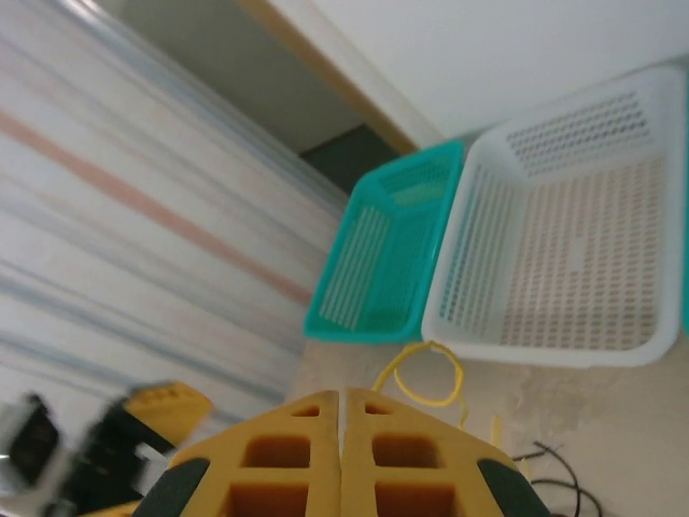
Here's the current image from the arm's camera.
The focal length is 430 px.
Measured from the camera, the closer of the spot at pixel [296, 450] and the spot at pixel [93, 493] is the spot at pixel [296, 450].
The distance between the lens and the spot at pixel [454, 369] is 59.5 centimeters.
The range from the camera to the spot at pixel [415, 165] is 76.5 centimeters.
